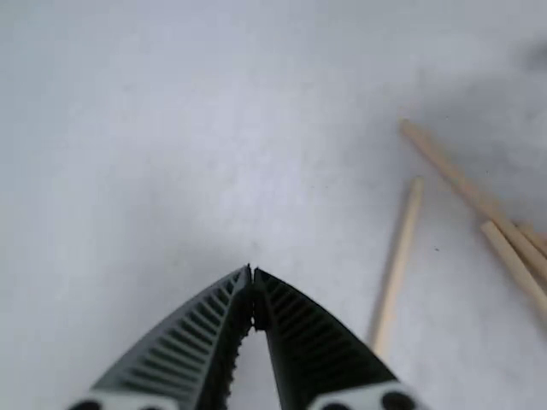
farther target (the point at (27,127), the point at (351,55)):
The point at (27,127).
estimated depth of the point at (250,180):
18 centimetres.
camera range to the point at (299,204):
17 centimetres.
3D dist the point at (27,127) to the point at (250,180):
14 centimetres.
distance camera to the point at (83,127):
22 centimetres.
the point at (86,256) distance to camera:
19 centimetres.
